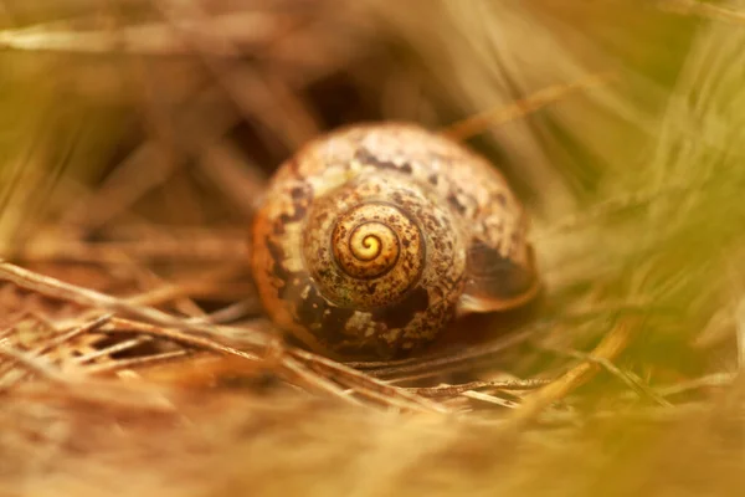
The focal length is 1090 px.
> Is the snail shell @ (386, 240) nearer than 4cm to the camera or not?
No.
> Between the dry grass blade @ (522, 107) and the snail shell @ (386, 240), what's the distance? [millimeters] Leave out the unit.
22
